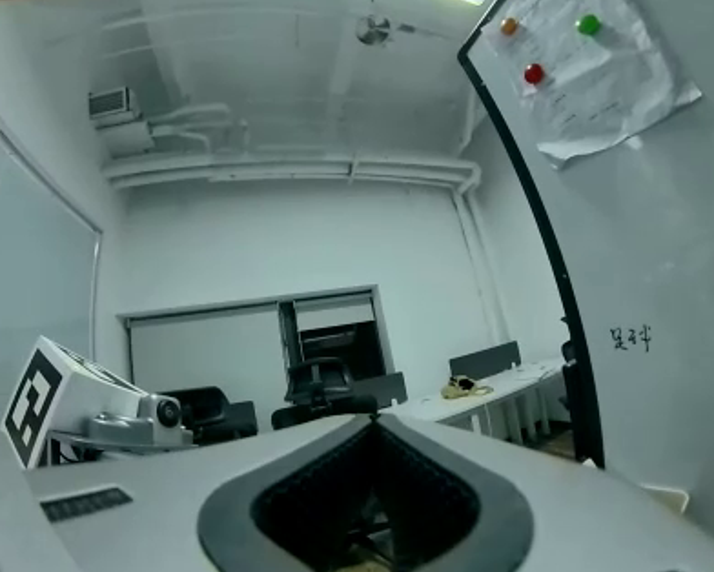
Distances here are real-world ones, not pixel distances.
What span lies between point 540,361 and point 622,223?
99.56 inches

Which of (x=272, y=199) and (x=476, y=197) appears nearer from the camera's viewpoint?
(x=272, y=199)

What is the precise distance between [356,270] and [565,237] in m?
2.133

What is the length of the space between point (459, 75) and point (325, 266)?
2.315 meters

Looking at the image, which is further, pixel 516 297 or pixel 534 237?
pixel 516 297

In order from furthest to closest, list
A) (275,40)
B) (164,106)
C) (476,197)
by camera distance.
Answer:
(476,197) → (164,106) → (275,40)

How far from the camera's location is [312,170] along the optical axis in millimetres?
2238

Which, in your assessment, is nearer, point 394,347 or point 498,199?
point 394,347

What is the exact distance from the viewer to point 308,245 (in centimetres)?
236.8

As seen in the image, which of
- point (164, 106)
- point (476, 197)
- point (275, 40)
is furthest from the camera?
point (476, 197)

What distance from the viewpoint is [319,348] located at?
231.5 centimetres

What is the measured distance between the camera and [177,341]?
78.27 inches

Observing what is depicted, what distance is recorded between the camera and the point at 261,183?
2.402 m

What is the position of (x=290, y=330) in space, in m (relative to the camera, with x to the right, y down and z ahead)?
(-0.562, 0.376, 2.276)

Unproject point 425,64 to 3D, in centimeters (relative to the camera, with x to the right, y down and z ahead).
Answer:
(59.9, -206.1, 206.9)

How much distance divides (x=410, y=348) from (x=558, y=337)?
4.373 ft

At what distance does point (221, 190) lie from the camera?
2308 mm

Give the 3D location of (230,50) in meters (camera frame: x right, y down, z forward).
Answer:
(-1.070, -1.904, 1.721)

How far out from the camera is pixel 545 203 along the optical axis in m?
0.313

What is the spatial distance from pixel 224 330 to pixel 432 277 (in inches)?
74.38

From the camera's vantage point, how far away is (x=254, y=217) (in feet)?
7.602

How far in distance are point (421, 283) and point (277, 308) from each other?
130.8 cm

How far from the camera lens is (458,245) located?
270.7cm
